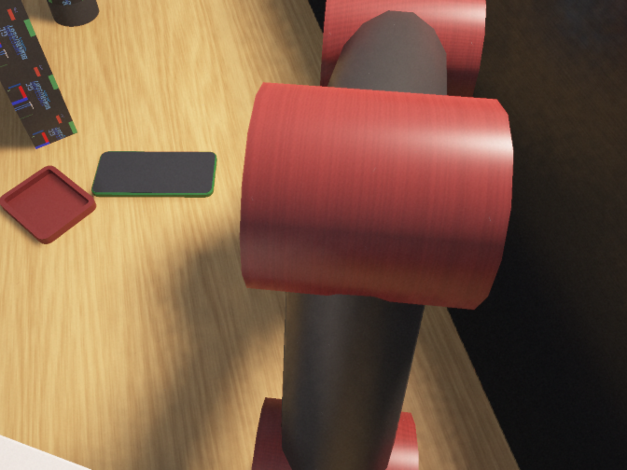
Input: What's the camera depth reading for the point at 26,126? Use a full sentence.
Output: Looking through the camera, the point at 26,126 is about 74.3 cm away.
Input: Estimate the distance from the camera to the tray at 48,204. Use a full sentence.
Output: In camera coordinates, the tray at 48,204 has a depth of 71.8 cm.
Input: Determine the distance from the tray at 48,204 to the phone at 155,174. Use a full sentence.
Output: As the crow flies, the tray at 48,204 to the phone at 155,174 is 13.9 cm.
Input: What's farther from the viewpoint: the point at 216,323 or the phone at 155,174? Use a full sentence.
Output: Out of the point at 216,323 and the phone at 155,174, the one further from the camera is the phone at 155,174.
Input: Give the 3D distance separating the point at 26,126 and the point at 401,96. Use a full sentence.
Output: The direct distance between the point at 26,126 and the point at 401,96 works out to 63.1 cm.
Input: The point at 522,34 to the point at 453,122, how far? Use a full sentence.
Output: The actual distance between the point at 522,34 and the point at 453,122 is close to 35.9 cm.
